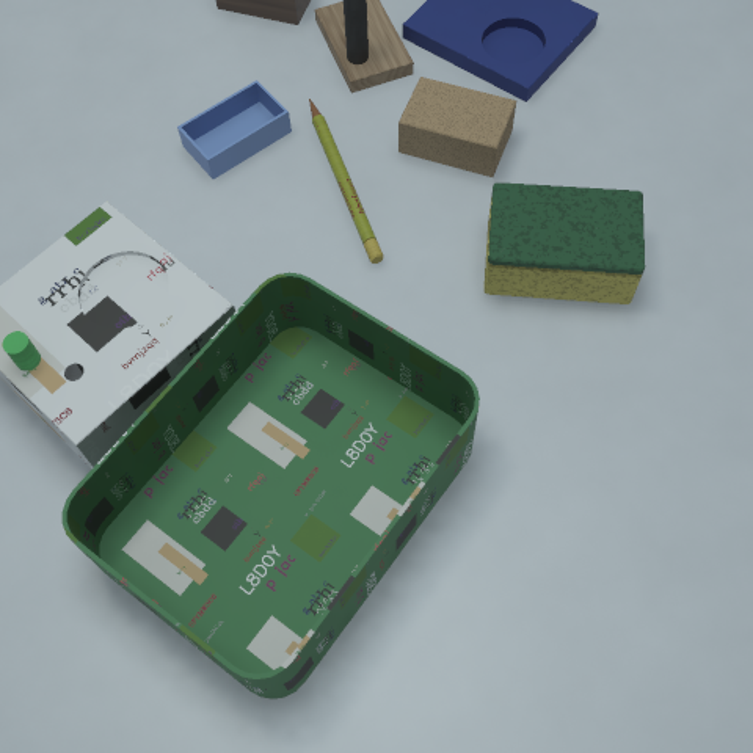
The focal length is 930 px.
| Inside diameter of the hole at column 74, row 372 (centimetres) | 1 |
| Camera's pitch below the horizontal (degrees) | 63 |
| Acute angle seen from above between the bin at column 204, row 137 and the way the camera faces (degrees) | 55 |
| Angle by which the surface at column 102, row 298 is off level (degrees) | 0 |
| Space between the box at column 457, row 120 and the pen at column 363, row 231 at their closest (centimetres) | 4 |
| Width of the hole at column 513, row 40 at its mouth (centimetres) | 5 |
